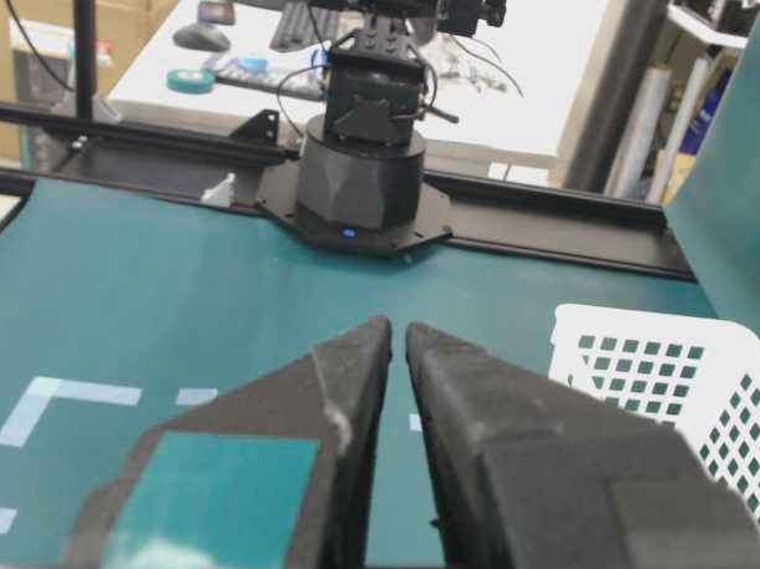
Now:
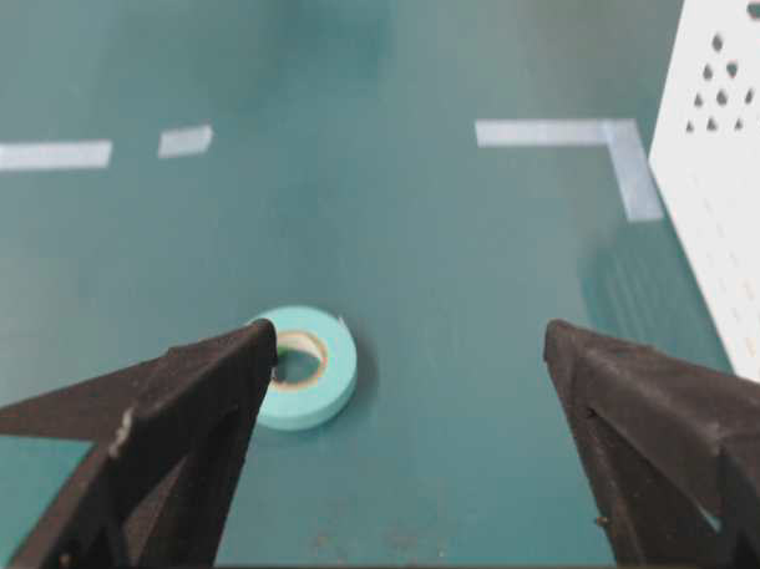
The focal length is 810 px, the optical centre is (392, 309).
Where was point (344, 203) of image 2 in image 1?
hidden
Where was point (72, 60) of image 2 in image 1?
[120, 329]
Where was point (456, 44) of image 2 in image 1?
[402, 360]
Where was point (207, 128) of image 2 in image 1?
[213, 391]
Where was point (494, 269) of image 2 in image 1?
[411, 518]
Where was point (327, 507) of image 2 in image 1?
out of view
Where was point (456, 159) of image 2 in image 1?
[393, 439]
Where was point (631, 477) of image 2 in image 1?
on the gripper
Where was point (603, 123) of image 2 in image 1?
hidden
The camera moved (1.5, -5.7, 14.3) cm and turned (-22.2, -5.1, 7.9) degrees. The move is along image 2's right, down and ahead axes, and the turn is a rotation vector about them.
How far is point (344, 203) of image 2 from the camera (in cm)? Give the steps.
In image 1: hidden, so can't triangulate
Depth by eye ≈ 40.2 cm
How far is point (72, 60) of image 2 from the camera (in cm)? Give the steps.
In image 1: (120, 329)
Lens distortion: small
Without the rotation = (120, 329) rotated by (22.2, 5.1, -7.9) degrees = (168, 41)
Parallax in x = 168 - 72 = 96 px
Pixels from centre = 168 - 392 = -224 px
Depth = (focal length × move right - pixels from centre × move ahead) / parallax = (810 × 1.5 - (-224) × 14.3) / 96 = (1215 - (-3203.2)) / 96 = 4418.2 / 96 = 46.0 cm
